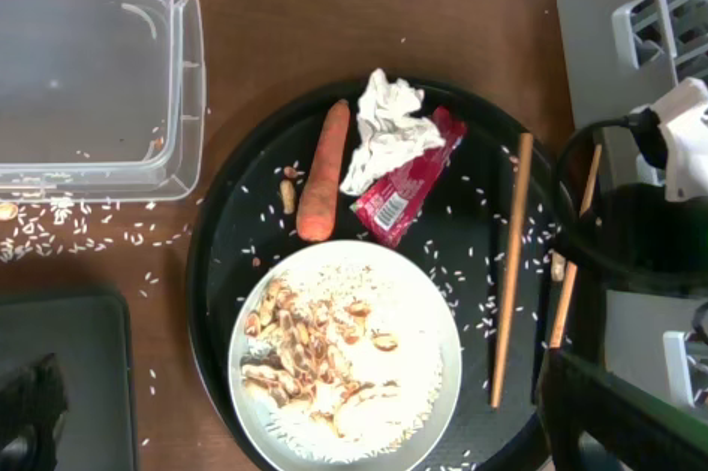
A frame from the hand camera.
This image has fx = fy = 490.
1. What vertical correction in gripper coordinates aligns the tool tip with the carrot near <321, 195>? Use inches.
The up/down offset of the carrot near <321, 195> from the tool axis, in the tool frame, is 3.5 in down.
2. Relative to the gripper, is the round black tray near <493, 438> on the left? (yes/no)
No
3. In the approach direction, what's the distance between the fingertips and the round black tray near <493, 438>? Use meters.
Around 0.210 m forward.
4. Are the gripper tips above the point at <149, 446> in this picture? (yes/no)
Yes.
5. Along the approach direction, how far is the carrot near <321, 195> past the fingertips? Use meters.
Something like 0.278 m.
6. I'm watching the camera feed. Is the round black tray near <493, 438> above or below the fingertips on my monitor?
In the photo, the round black tray near <493, 438> is below the fingertips.
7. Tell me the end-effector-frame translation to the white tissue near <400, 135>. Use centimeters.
It's 7.9 cm to the right, 5.5 cm down and 32.2 cm forward.
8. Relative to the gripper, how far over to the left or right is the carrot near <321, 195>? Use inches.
0.5 in to the right, more or less.
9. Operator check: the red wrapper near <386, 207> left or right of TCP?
I'm going with right.
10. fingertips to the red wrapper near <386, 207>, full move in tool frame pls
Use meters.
The hand-frame displacement from the fingertips to the red wrapper near <386, 207> is 0.069 m to the right, 0.112 m down and 0.302 m forward.
